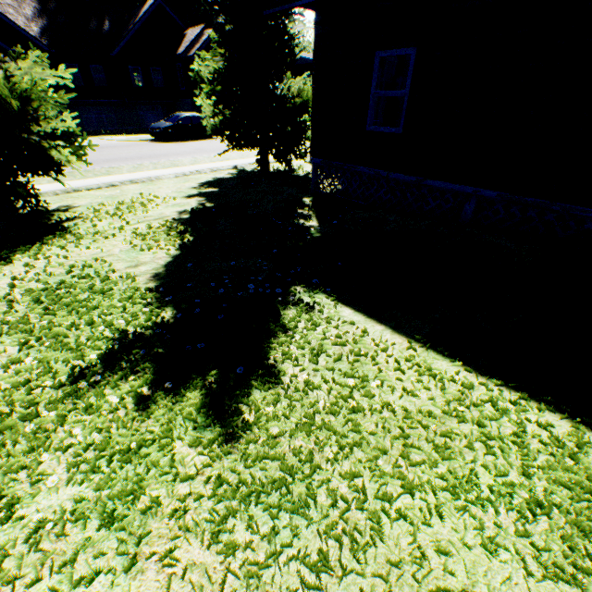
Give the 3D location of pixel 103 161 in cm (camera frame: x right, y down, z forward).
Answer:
(-948, -661, 1455)

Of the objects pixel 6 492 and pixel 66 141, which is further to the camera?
pixel 66 141

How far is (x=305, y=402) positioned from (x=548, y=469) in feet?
6.92

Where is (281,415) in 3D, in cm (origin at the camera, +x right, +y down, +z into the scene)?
(-14, 120, 296)

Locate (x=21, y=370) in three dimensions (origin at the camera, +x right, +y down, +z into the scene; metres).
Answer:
(-3.12, 0.85, 3.37)

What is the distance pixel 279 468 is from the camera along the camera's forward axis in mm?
2516

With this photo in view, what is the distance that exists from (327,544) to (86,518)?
70.1 inches

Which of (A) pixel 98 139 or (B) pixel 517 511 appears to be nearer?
(B) pixel 517 511

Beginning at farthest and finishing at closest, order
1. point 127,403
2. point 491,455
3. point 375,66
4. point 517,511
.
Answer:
1. point 375,66
2. point 127,403
3. point 491,455
4. point 517,511

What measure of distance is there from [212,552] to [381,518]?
125cm

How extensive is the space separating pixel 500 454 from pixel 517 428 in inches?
14.9

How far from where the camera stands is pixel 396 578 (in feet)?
6.31

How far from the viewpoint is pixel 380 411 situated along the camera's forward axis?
296 centimetres

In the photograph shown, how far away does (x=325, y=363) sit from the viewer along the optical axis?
11.6ft

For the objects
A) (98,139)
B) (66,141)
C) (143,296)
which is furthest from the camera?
(98,139)

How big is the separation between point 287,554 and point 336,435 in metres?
0.98

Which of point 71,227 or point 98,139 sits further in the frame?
point 98,139

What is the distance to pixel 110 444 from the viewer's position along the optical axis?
2691 millimetres

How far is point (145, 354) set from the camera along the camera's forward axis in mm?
3652

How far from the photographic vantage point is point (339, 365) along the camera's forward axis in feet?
11.5

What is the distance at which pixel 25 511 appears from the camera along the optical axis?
227 centimetres

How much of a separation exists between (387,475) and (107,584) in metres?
2.07

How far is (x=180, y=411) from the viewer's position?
299cm
